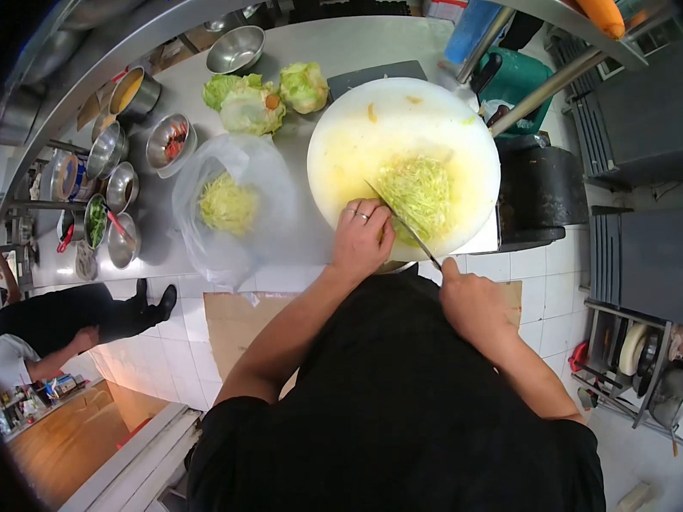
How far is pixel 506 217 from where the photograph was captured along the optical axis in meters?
0.784

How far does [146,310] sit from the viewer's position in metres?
1.329

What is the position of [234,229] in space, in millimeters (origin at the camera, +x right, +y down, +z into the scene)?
(-245, -60, 567)

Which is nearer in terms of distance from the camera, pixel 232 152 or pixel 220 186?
pixel 232 152

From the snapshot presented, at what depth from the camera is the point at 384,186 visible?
442mm

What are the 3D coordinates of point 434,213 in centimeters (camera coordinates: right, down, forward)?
(15.3, -7.1, 41.6)

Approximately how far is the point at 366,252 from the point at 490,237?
13.11 inches

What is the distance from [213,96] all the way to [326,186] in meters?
0.375

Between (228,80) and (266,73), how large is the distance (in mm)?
130

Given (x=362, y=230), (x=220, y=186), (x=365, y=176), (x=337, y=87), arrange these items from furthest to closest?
(x=220, y=186) > (x=337, y=87) > (x=365, y=176) > (x=362, y=230)

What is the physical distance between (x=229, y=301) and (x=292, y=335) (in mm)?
1222

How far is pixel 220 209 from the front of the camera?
1.766 feet

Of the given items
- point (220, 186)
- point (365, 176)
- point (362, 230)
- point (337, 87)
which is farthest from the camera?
point (220, 186)

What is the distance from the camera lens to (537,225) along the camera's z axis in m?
0.550

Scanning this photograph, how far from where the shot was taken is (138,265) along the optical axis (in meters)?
0.589

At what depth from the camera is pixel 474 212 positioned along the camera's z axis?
1.396ft

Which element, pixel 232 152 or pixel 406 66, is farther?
pixel 406 66

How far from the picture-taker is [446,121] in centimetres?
42.5

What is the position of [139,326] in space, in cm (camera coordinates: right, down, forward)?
(-128.8, 42.7, 125.9)

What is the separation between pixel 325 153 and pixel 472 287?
0.333 meters

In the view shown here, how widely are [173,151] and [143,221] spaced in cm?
21.5

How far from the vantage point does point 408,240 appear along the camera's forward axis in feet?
1.434

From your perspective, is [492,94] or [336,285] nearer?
[336,285]
